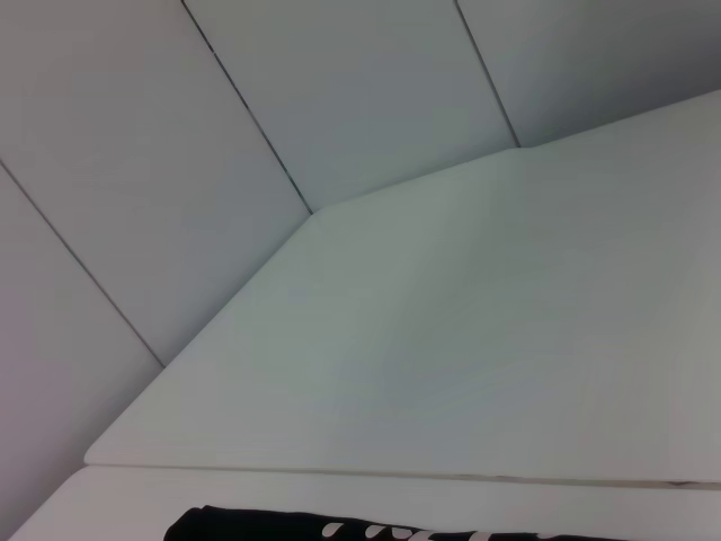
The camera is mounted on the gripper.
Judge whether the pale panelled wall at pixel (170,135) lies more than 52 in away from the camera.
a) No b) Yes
a
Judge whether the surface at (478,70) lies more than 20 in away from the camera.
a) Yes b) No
a
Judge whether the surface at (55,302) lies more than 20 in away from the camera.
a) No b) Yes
b
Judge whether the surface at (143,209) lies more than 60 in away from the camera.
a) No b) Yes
a
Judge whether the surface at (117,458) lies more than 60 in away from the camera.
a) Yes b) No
b
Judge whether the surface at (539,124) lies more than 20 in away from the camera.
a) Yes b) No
a
